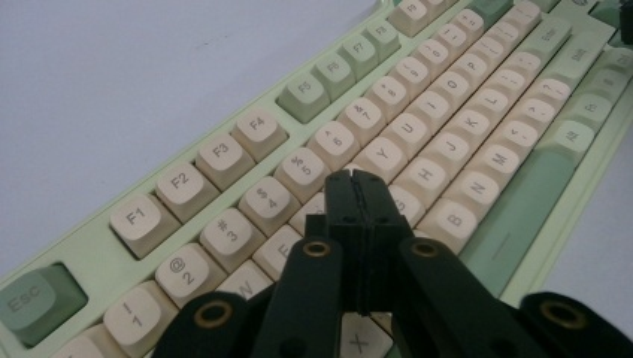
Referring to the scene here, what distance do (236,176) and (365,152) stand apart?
5.4cm

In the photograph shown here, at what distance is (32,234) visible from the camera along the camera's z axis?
0.150 metres

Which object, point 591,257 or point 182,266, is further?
point 591,257

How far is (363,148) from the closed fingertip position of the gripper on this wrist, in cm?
3.7

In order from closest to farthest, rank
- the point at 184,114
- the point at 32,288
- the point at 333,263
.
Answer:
the point at 333,263 < the point at 32,288 < the point at 184,114

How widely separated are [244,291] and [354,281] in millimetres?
47

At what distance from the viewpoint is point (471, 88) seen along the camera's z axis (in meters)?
0.162

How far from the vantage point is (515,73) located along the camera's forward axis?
0.163 m

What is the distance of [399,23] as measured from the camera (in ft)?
0.591

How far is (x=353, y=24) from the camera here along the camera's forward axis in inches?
9.09

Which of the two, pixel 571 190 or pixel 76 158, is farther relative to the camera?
pixel 76 158

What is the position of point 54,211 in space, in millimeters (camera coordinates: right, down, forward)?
(-128, 15, 156)

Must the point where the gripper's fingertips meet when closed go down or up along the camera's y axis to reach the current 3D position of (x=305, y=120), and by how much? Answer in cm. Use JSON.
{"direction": "up", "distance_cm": 3.4}

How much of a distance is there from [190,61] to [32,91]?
95 millimetres

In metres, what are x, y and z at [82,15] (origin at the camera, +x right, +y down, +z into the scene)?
(-0.171, -0.120, 0.235)

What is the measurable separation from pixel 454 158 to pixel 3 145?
0.233 m

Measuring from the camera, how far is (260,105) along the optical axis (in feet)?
0.497

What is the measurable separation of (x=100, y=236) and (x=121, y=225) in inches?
0.58

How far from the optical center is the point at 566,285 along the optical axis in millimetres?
139

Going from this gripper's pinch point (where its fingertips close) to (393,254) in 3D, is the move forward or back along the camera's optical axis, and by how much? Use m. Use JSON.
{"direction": "back", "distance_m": 0.038}

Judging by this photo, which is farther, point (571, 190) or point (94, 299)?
point (571, 190)

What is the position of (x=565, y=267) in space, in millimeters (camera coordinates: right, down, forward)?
(111, 39, 143)

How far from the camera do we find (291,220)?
0.402 feet

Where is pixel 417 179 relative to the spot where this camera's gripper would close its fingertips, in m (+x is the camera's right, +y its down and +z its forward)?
(0.031, -0.007, 0.018)

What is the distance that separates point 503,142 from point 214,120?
149mm

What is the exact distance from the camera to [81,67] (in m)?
0.207

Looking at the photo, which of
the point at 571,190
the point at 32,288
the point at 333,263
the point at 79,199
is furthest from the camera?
the point at 79,199
